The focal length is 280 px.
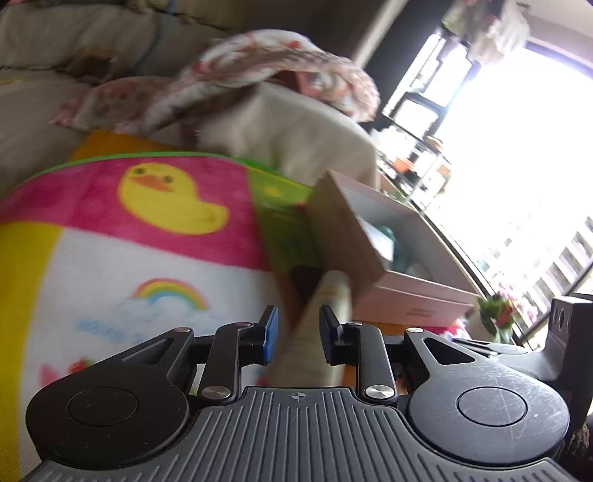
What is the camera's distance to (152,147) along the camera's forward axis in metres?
0.34

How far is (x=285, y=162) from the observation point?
45.5cm

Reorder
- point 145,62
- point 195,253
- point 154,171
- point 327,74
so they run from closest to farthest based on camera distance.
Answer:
point 195,253
point 154,171
point 327,74
point 145,62

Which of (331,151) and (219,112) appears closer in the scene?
(219,112)

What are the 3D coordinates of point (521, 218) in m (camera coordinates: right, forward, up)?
(2.006, 1.868, 0.240)

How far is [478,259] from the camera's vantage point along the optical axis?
217.2 cm

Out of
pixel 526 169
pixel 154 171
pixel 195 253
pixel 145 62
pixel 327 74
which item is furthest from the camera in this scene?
pixel 526 169

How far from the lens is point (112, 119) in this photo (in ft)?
1.43

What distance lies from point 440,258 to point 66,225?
462 millimetres

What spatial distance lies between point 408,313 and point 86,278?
11.89 inches

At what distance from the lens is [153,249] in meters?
0.20

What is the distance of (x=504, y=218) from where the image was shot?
6.595 feet

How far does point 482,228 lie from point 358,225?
8.311ft

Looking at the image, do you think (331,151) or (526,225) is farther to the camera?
(526,225)

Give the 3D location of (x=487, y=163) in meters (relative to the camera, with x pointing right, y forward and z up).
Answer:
(1.789, 2.076, 0.765)

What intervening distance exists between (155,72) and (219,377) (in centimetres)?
99.9

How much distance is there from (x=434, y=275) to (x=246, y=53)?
49.3 centimetres

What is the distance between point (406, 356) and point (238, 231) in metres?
0.23

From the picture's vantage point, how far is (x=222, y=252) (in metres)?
0.25

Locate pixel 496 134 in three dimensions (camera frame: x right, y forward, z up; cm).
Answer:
(187.2, 194.7, 103.7)

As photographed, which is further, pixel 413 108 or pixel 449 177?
pixel 413 108

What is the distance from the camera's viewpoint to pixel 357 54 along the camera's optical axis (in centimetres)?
64.9

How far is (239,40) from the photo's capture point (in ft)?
1.27
